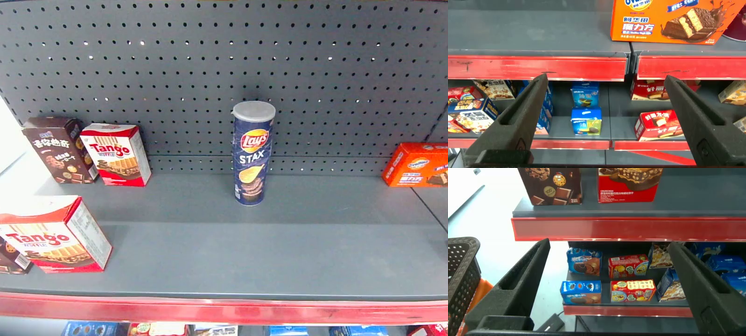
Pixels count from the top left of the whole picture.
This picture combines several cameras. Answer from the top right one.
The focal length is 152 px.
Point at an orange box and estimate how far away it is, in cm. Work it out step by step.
Pixel: (666, 21)
Edges: (611, 22), (730, 22)
Size in pixels = 730 - 611 = 119 px
Physical size ≈ 17.4 cm
Depth = focal length · physical size / size in pixels = 152 · 17.4 / 119 = 22.2 cm
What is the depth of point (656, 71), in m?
0.250
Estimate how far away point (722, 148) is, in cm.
6.6
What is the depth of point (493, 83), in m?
0.583
